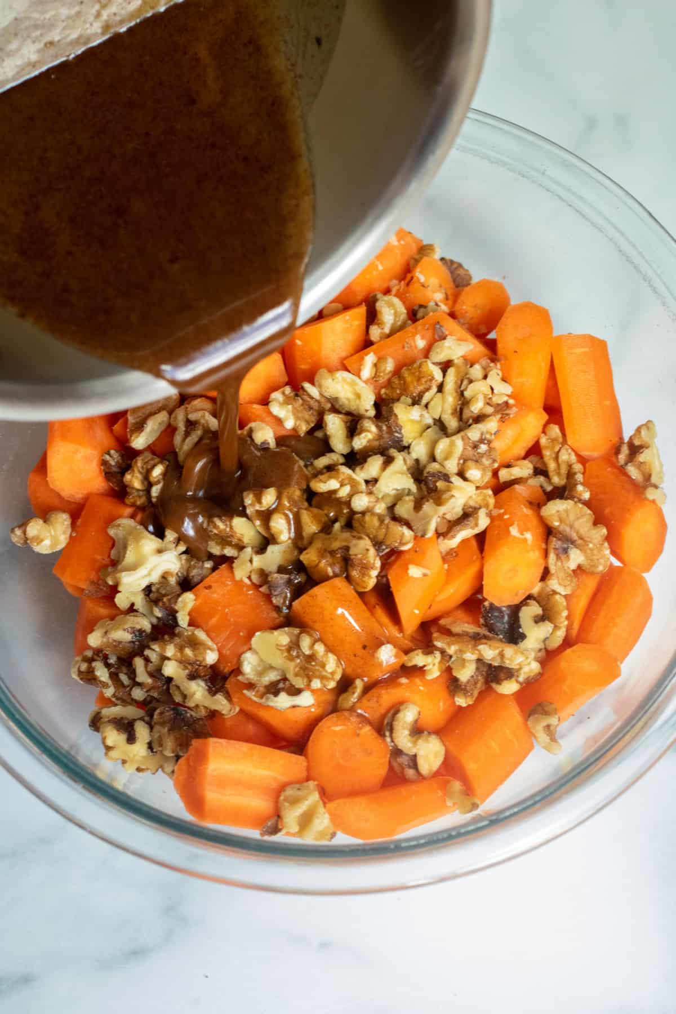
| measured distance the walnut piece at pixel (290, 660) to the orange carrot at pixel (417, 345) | 122 mm |
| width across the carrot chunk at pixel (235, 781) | 28 mm |
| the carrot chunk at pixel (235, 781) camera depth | 409 mm |
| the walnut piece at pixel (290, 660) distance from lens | 411 mm |
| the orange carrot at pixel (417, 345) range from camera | 450 mm |
